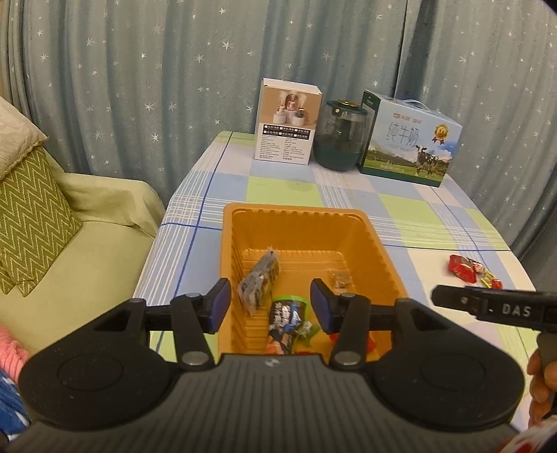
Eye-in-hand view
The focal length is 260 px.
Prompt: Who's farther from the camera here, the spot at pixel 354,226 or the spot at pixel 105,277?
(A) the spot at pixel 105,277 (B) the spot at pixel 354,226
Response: A

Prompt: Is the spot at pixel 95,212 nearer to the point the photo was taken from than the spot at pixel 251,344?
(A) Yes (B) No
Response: B

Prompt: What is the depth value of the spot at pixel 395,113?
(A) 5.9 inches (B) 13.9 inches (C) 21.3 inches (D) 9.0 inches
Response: C

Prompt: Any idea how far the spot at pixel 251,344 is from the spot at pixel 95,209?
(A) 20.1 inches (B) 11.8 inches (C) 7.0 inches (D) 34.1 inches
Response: D

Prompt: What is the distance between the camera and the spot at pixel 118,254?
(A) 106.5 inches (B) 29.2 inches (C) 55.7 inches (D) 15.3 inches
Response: B

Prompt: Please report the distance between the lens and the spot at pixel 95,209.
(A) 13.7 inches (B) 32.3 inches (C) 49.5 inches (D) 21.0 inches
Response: B

